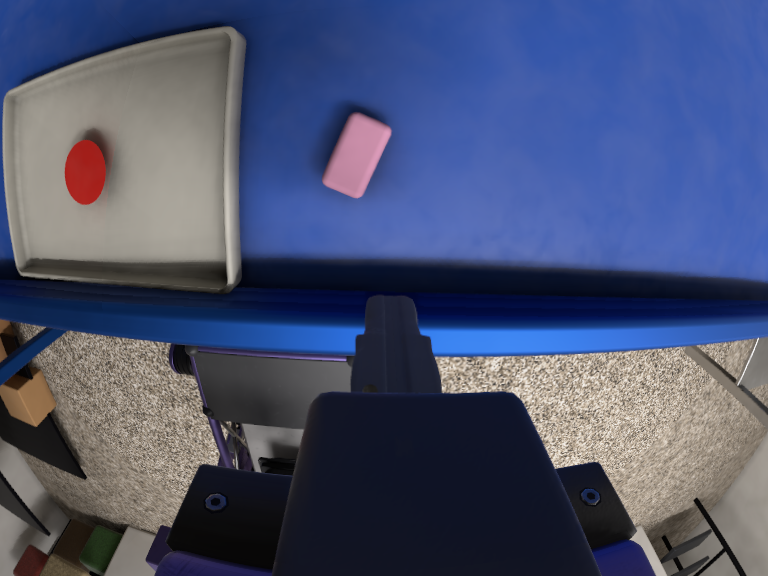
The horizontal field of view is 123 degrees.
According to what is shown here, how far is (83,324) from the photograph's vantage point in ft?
0.70

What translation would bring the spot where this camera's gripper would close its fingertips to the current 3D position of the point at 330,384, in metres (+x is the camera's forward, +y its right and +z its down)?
(0.438, -0.096, 0.157)

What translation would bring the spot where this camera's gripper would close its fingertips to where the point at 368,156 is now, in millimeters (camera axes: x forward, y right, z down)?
(35, -12, -89)

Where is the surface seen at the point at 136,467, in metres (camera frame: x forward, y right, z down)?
(1.528, -1.414, 1.026)

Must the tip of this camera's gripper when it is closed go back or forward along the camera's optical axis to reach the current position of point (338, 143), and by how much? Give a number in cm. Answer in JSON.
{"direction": "forward", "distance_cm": 3.3}

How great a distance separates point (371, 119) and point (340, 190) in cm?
4.7

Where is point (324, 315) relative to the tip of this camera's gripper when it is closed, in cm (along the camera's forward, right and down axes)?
(4.8, -3.9, 0.5)

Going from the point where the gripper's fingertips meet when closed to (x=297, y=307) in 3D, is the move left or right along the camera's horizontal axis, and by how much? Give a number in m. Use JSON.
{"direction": "left", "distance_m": 0.058}

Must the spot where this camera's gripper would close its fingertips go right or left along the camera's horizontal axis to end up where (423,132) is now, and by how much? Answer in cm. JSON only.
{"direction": "right", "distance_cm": 2.3}

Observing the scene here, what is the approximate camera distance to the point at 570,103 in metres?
0.20

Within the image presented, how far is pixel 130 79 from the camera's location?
0.18 m

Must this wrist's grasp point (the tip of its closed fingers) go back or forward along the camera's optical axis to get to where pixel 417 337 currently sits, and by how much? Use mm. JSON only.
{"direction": "back", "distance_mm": 41}

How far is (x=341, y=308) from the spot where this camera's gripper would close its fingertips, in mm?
63

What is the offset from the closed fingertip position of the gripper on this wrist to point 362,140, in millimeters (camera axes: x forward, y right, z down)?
(31, -15, -98)

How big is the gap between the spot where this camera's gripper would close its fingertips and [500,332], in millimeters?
87

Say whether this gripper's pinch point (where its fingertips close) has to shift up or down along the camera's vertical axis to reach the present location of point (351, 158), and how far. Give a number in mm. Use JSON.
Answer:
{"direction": "up", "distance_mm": 88}

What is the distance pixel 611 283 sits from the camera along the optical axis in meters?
0.25

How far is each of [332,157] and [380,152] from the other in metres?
0.03

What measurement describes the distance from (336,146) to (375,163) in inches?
1.01

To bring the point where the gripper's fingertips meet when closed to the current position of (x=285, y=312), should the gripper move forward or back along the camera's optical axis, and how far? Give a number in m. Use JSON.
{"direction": "forward", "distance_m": 0.048}
